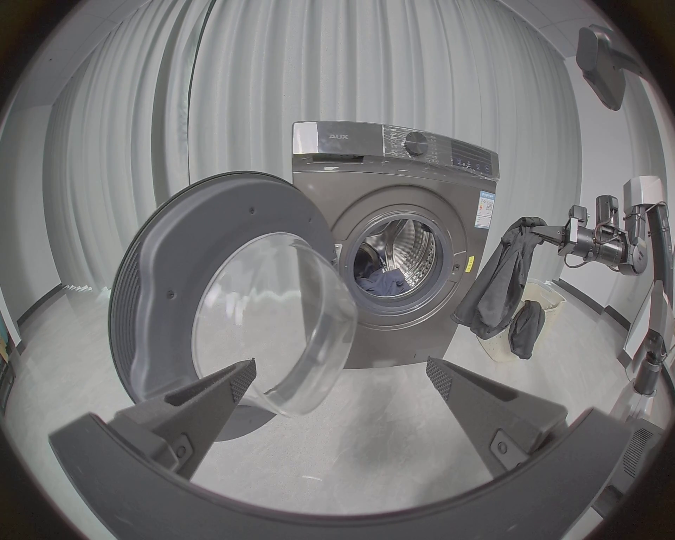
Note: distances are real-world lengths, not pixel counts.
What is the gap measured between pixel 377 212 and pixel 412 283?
354 mm

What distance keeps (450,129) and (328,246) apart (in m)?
1.054

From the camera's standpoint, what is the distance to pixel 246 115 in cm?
71.4

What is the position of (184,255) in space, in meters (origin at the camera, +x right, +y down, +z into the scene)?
(-0.142, -0.013, 0.138)

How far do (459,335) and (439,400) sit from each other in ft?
1.469

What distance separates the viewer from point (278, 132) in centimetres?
78.5

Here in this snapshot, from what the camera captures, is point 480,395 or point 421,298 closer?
point 480,395

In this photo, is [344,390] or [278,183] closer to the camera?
[278,183]

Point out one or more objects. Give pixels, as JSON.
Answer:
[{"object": "dark garment", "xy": [527, 326]}]

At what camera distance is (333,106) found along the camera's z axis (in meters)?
0.736

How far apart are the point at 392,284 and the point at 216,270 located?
62.0 cm

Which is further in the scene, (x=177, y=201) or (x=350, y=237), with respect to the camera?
(x=350, y=237)

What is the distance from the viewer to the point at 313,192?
421 mm

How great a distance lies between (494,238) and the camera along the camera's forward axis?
111.0cm

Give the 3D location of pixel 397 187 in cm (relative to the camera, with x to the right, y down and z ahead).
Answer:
(15.2, -20.7, 42.6)

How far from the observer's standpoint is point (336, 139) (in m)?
0.365

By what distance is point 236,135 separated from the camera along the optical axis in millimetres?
760

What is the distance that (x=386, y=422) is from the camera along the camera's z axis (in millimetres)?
490
